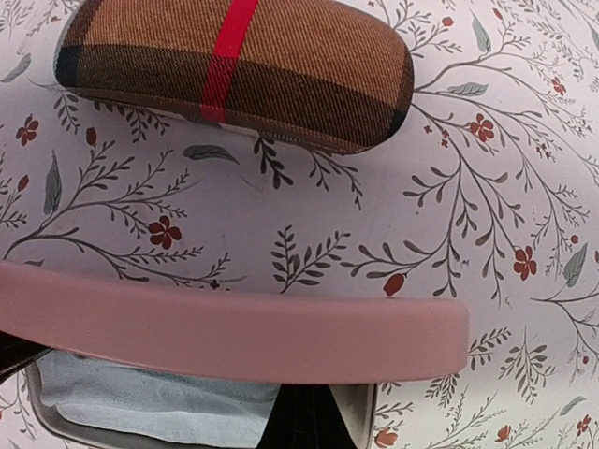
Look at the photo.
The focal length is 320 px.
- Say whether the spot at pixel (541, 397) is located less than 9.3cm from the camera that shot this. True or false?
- false
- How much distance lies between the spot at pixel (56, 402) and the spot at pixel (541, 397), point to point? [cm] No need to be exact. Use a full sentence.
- As the crow flies, the spot at pixel (56, 402) to the spot at pixel (541, 397) is 27cm.
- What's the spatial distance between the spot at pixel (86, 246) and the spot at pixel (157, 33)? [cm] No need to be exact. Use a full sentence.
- In the real scene, the spot at pixel (86, 246) and the spot at pixel (157, 33) are separated by 10cm, point to point.
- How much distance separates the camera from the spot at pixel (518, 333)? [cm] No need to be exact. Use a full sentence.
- Along the camera's viewing axis, the spot at pixel (518, 333) is 14cm out.
